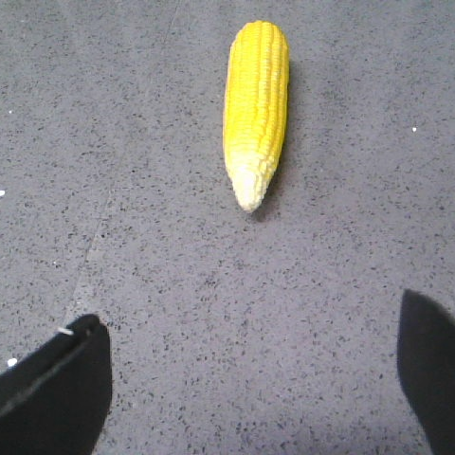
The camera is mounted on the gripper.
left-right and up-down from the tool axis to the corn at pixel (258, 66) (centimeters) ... right: 0.3, up: 5.3
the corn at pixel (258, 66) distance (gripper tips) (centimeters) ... 27.8
